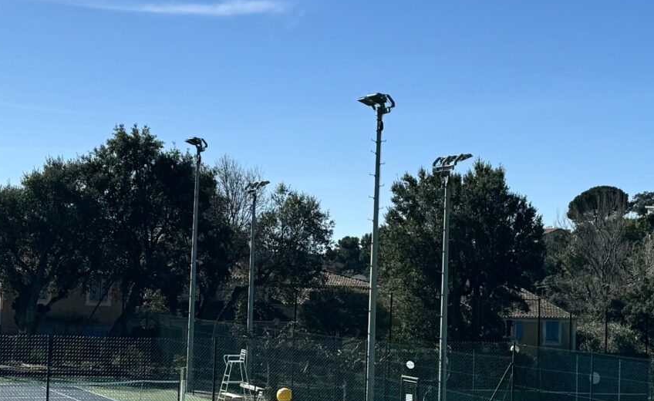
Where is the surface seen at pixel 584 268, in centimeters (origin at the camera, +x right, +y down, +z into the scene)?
(1699, 452, 7646)

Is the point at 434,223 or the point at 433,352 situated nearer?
the point at 433,352

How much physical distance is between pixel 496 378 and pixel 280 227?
75.7 ft

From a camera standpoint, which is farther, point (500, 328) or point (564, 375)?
point (500, 328)

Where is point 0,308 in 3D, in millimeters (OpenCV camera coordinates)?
(-16041, 5322, 56234)

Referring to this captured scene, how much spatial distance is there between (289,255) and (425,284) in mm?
9906

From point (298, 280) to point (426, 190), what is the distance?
9.84 meters

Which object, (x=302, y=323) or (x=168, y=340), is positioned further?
(x=302, y=323)

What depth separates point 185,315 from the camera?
195 feet

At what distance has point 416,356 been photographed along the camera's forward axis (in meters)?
42.0

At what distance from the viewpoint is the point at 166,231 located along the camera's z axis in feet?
185

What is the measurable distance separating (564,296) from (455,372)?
36.4 metres

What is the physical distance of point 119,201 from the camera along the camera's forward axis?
5548 centimetres

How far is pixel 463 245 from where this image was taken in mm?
54606

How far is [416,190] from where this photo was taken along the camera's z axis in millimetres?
55330

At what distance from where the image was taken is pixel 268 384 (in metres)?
39.1

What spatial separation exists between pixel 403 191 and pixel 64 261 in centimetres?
1654

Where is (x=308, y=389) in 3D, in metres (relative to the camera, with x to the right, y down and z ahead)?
(-0.60, 6.25, 38.07)

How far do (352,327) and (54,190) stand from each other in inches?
642

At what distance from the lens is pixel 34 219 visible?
176 feet

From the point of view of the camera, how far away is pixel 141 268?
181 feet
